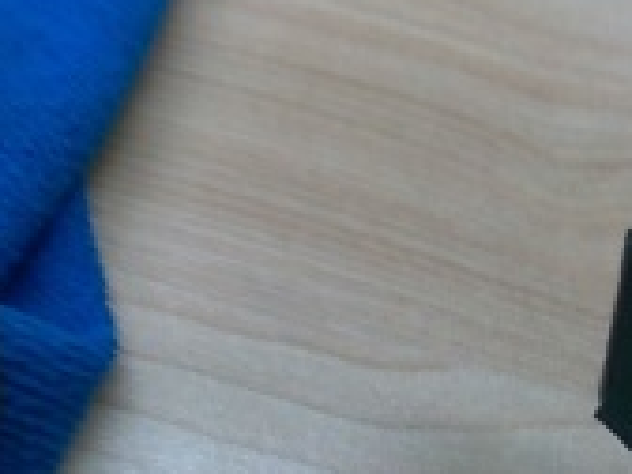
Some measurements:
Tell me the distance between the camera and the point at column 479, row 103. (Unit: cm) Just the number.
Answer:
17.0
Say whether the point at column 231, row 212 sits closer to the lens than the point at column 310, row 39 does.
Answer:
Yes.
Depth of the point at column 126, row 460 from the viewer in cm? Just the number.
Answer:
12.6
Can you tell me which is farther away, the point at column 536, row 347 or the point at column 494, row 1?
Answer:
point at column 494, row 1
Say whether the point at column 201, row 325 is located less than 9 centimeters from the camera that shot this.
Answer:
No.
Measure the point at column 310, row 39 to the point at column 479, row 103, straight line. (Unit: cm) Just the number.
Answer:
3.8
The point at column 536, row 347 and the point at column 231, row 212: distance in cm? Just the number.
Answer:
5.8
